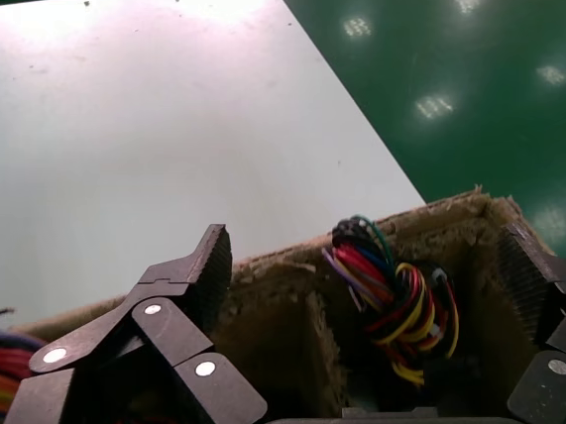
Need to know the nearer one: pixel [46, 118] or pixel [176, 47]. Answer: Of pixel [46, 118] and pixel [176, 47], the lower depth value goes to pixel [46, 118].
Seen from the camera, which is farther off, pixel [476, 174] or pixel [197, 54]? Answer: Measured from the camera, the farther of pixel [476, 174] and pixel [197, 54] is pixel [197, 54].
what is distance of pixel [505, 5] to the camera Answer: The z-distance from the camera to pixel [505, 5] is 811 millimetres.
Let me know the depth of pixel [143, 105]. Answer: Measured from the camera, pixel [143, 105] is 643 millimetres away.
